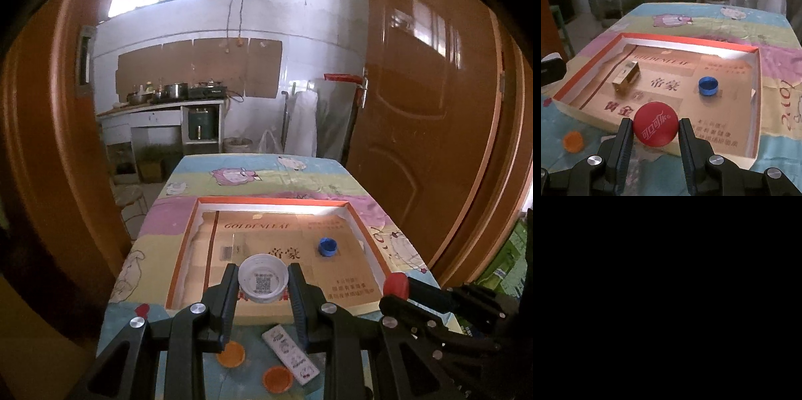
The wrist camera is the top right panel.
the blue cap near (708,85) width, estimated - 3 centimetres
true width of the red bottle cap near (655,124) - 3 centimetres
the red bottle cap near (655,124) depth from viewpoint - 11 centimetres
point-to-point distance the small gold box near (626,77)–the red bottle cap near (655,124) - 21 centimetres
